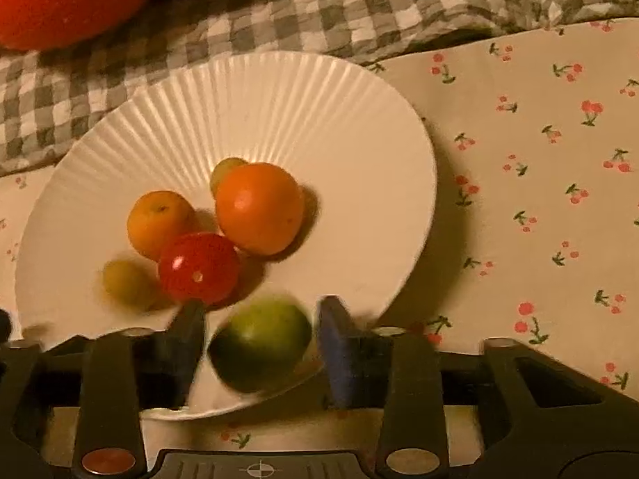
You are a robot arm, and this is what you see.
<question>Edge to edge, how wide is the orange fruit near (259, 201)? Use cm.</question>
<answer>Close to 4.1 cm.</answer>
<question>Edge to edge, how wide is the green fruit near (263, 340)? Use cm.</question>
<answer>Close to 2.8 cm.</answer>
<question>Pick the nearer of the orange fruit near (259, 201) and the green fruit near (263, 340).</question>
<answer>Pretty sure it's the green fruit.</answer>
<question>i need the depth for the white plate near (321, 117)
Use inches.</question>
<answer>About 10.6 in from the camera.</answer>
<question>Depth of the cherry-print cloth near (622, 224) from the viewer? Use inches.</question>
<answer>7.7 in or so.</answer>
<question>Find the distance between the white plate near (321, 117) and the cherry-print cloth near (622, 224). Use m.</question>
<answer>Estimated: 0.161 m.</answer>
